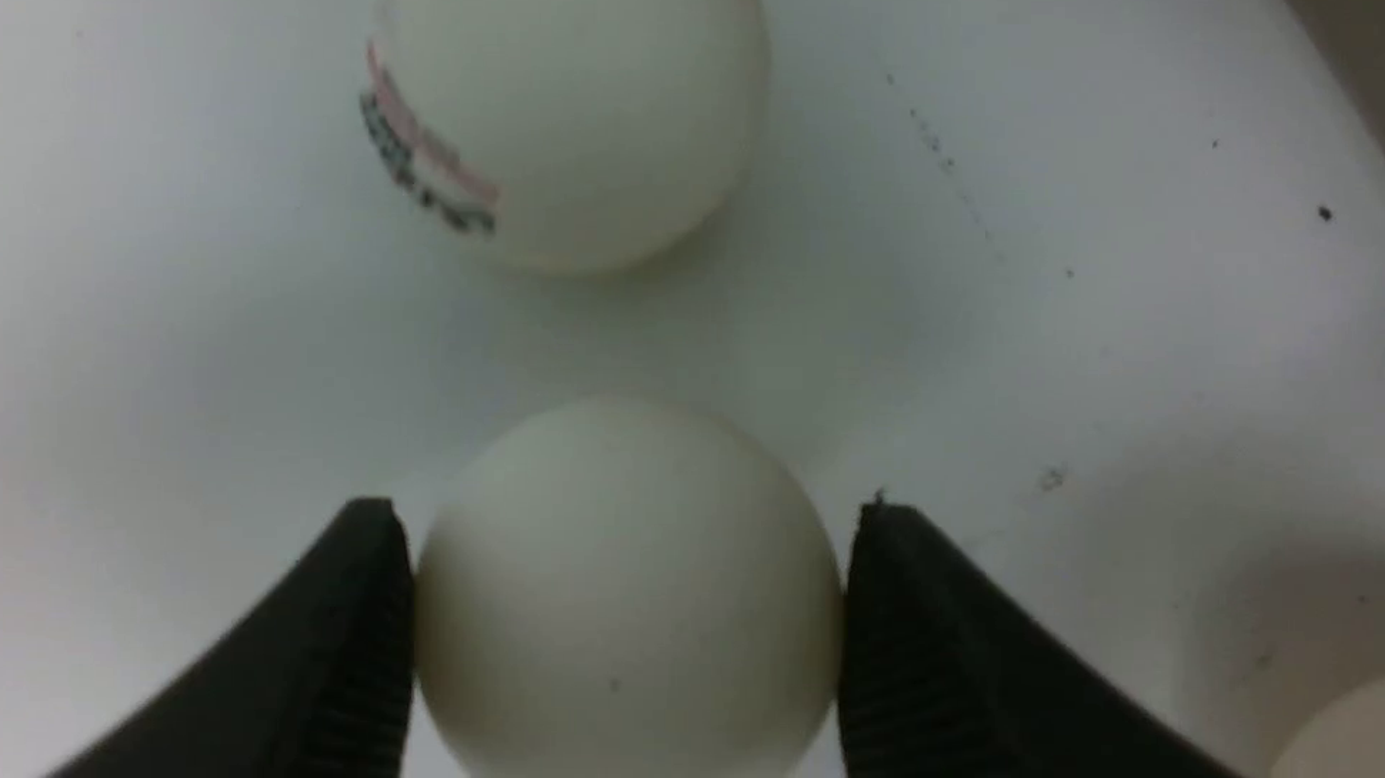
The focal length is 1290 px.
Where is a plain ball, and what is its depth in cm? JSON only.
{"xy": [631, 601], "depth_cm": 10.4}
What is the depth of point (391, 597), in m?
0.105
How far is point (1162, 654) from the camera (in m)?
0.146
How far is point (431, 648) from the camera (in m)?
0.109
